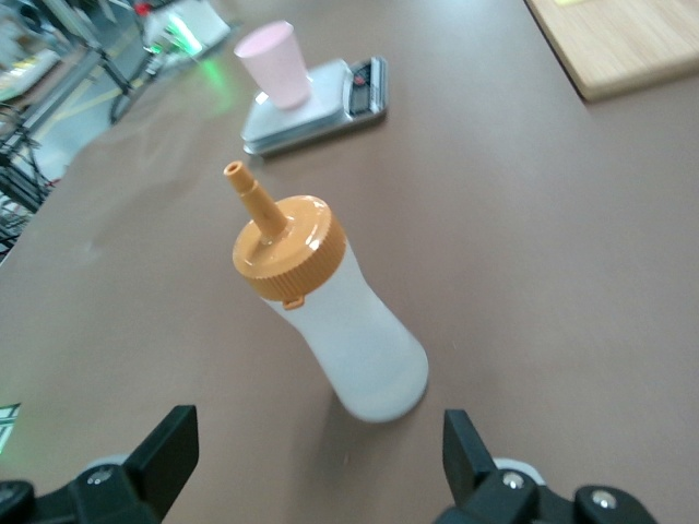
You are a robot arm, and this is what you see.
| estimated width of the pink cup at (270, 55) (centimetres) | 7 |
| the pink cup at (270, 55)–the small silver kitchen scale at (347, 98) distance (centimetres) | 11 |
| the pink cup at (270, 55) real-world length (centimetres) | 11 |
